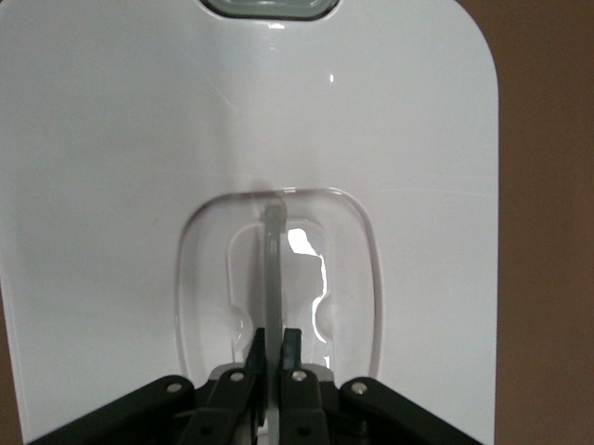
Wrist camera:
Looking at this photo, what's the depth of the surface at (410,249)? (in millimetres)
179 millimetres.
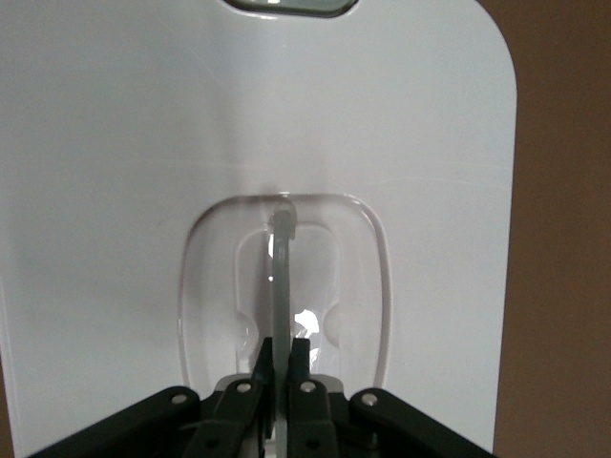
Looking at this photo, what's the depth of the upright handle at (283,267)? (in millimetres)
169 millimetres.
